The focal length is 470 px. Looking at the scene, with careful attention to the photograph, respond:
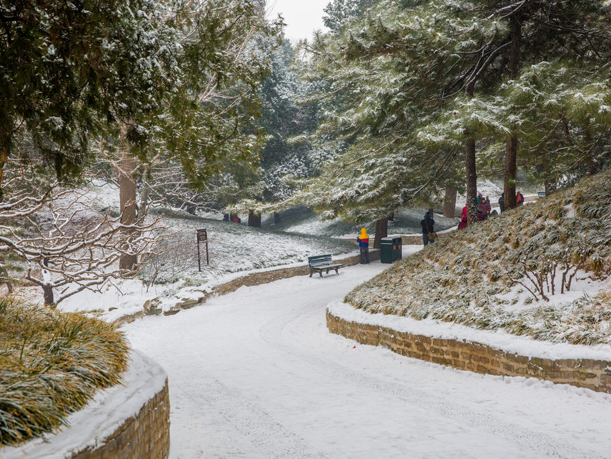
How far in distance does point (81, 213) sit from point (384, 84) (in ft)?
52.6

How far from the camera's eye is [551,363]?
5670 mm

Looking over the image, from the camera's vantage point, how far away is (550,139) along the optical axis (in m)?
11.2

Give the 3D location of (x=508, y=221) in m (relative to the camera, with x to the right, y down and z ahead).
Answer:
(4.30, -0.18, 9.95)

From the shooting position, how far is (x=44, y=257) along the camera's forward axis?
717 centimetres

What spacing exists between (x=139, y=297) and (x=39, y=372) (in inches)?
434

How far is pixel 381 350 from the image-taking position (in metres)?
8.56

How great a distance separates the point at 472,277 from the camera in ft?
28.8

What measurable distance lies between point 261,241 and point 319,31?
9631 millimetres

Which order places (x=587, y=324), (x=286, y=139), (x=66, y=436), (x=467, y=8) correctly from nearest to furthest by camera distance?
(x=66, y=436) < (x=587, y=324) < (x=467, y=8) < (x=286, y=139)

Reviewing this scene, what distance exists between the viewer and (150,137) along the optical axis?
5.99 metres

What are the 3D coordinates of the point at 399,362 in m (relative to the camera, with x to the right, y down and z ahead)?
(1.57, 2.21, 7.84)

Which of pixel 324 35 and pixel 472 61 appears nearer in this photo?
pixel 472 61

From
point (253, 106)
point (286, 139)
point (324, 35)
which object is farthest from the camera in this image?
point (286, 139)

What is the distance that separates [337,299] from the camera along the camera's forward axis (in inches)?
470

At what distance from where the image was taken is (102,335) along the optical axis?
463 cm

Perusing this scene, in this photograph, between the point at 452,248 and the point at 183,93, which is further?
the point at 452,248

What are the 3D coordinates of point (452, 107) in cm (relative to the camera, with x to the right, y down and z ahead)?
(313, -260, 1001)

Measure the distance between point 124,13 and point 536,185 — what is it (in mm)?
12195

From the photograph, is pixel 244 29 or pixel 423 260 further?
pixel 423 260

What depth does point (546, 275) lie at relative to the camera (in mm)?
7046

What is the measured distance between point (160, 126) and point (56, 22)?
1894 millimetres

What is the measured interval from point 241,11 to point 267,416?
18.3 ft
